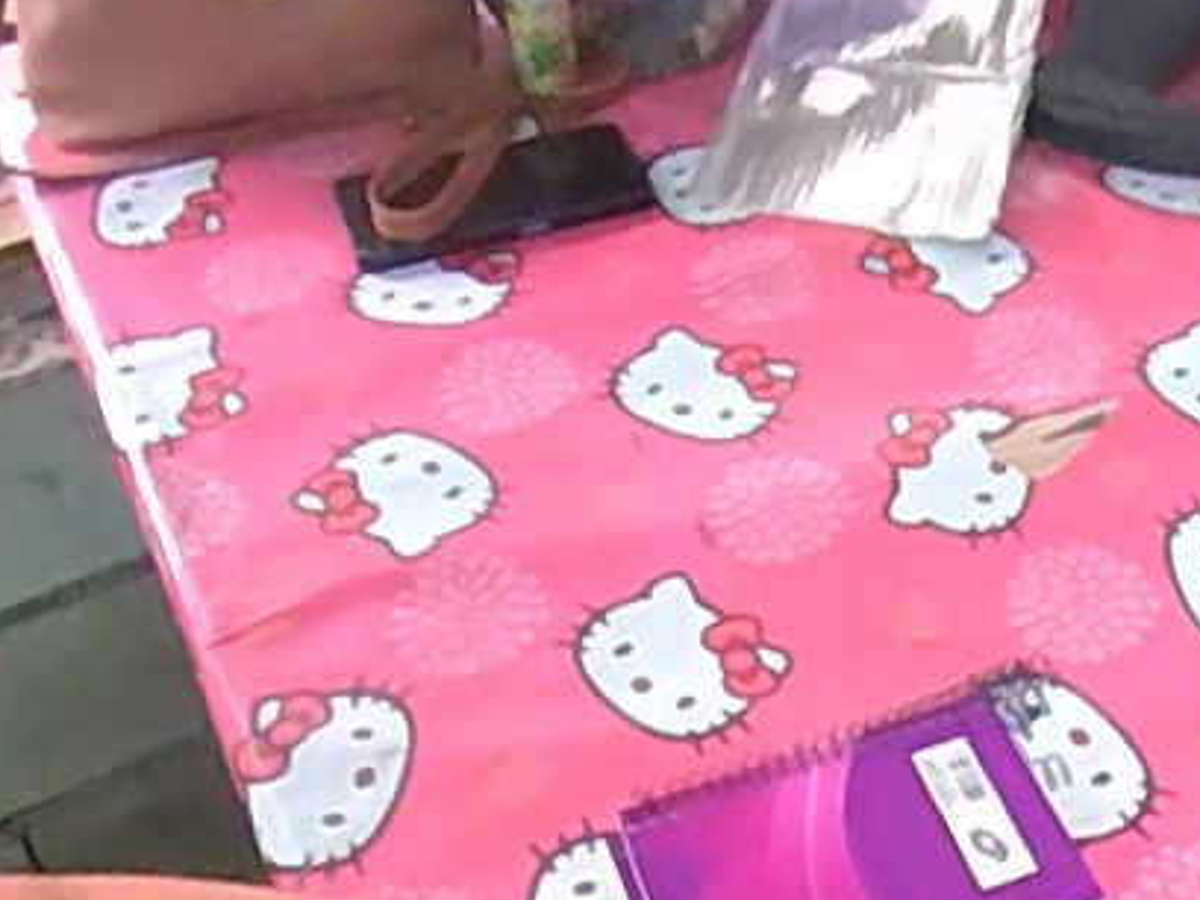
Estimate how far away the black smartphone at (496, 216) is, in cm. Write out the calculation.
Edge pixels: (346, 228), (645, 163)
Physical span across the line of sight ≈ 17.1 cm
Apparent span = sqrt((645 - 346)^2 + (228 - 163)^2) = 306 px
Focal length ≈ 1670 px
Distance = focal length * physical span / apparent span = 1670 * 17.1 / 306 = 93.3 cm
